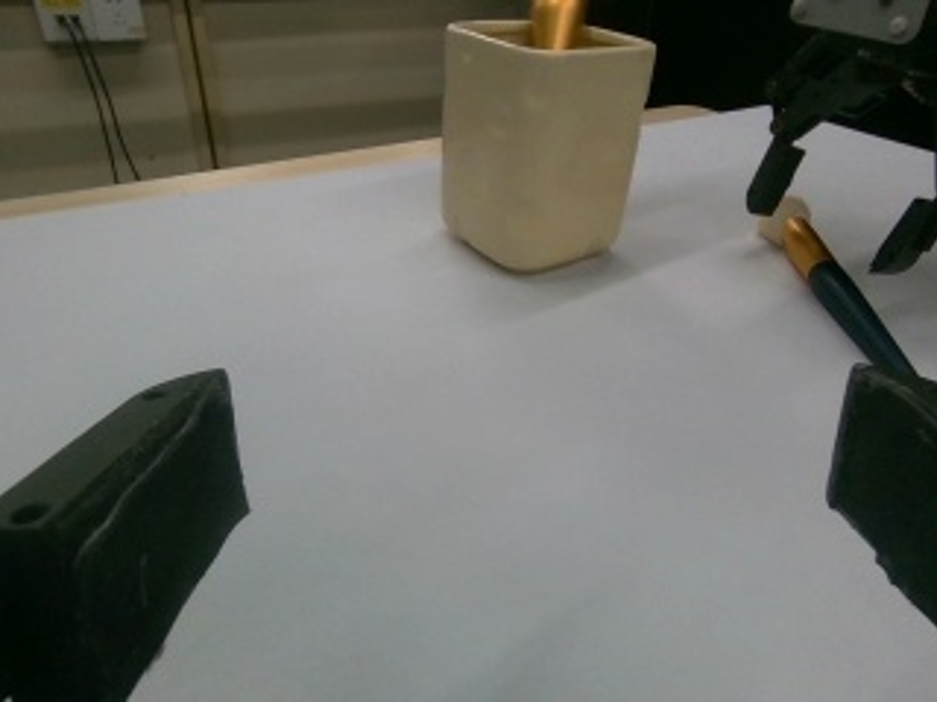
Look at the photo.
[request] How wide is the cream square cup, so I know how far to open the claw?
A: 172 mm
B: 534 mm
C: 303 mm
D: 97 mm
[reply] D
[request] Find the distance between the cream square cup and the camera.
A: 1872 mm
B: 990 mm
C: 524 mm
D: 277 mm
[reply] D
